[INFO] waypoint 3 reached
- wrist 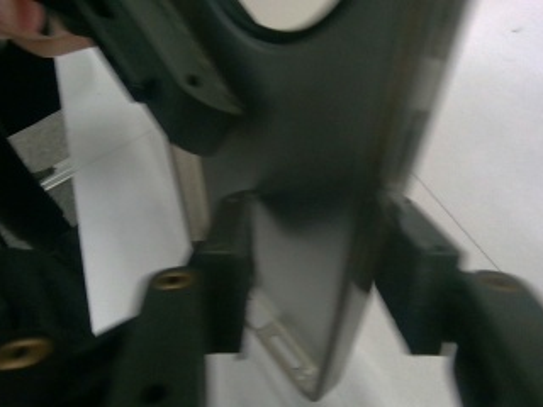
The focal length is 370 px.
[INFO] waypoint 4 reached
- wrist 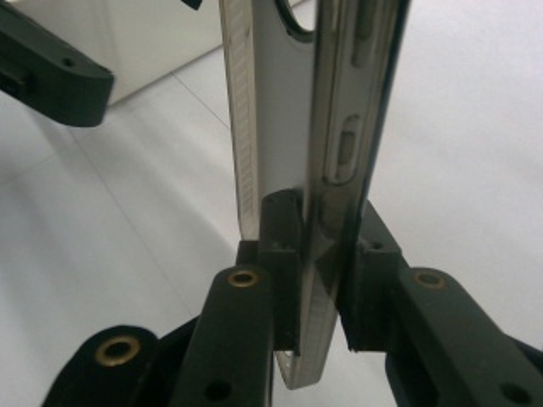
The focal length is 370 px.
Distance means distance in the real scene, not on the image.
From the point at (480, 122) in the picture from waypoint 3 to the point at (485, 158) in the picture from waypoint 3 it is 2.6 cm.
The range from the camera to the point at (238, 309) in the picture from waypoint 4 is 6.2 cm.
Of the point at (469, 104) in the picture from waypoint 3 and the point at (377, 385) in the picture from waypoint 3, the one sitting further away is the point at (469, 104) in the picture from waypoint 3.
